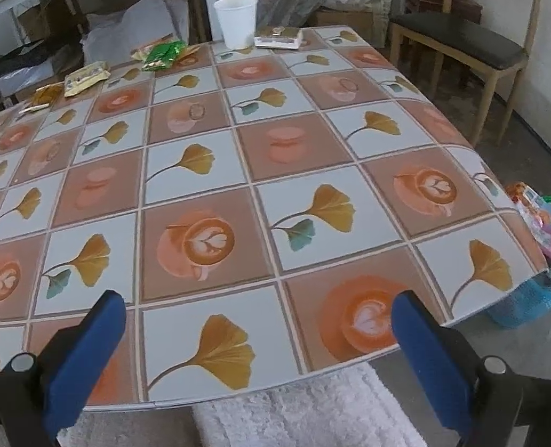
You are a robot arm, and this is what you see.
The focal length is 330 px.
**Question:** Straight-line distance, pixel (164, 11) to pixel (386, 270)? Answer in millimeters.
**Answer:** roughly 1529 mm

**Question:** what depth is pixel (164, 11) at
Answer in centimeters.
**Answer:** roughly 122 cm

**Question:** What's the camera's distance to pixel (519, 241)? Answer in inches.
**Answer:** roughly 9 in

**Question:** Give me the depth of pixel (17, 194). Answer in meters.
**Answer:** roughly 0.31 m

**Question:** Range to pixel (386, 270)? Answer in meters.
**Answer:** roughly 0.23 m

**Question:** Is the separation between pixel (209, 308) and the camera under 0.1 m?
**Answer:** no

